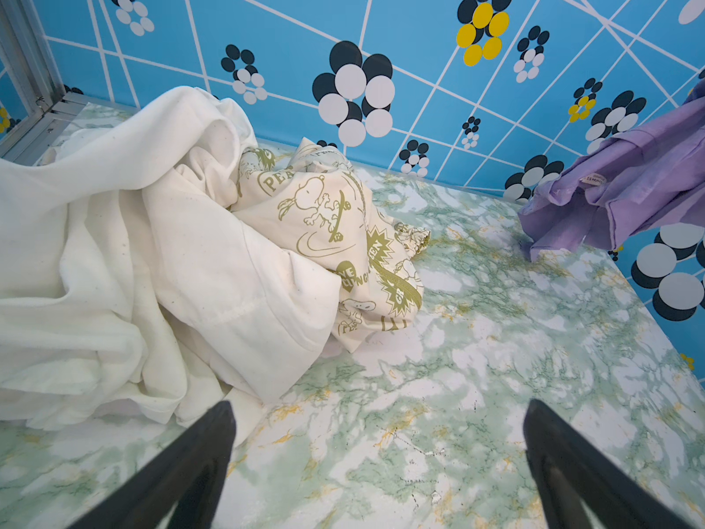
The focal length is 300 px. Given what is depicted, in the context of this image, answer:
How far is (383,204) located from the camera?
0.552 metres

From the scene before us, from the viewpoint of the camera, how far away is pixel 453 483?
326 mm

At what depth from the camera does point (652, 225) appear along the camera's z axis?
1.191 ft

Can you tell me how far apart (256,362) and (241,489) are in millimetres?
108

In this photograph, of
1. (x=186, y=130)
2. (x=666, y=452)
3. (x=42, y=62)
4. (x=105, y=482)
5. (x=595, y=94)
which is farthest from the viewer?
(x=595, y=94)

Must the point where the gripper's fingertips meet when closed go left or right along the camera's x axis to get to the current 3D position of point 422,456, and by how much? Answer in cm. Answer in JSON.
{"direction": "right", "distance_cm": 7.2}

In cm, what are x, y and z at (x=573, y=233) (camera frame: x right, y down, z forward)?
(38.5, -5.0, 48.2)

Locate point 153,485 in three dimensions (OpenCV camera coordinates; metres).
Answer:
(-0.042, 0.043, 0.069)

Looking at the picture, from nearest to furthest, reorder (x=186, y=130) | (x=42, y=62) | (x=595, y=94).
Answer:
(x=186, y=130)
(x=42, y=62)
(x=595, y=94)

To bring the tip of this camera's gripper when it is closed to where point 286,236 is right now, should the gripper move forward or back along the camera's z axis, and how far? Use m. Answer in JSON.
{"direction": "forward", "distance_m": 0.165}

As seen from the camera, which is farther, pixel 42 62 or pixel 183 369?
pixel 42 62

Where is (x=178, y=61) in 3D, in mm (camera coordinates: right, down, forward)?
(-274, -303, 478)

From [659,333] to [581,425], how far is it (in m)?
0.380

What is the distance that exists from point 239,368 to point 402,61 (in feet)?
1.657

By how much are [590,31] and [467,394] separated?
60.5 centimetres

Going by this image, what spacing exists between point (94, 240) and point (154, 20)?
401 millimetres

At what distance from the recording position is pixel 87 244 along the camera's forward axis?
208 millimetres

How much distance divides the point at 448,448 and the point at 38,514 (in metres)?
0.353

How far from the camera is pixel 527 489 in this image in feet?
1.125

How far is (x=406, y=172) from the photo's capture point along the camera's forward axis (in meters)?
0.667

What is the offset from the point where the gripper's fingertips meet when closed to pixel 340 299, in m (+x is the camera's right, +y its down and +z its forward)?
(-0.016, -0.016, 0.188)

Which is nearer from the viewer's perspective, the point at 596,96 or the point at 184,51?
the point at 184,51

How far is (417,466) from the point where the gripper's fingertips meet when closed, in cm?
28.5

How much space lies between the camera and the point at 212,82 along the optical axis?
503 mm

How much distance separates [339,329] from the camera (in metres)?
0.324

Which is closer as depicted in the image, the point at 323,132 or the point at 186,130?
the point at 186,130

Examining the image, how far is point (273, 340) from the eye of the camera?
0.837ft
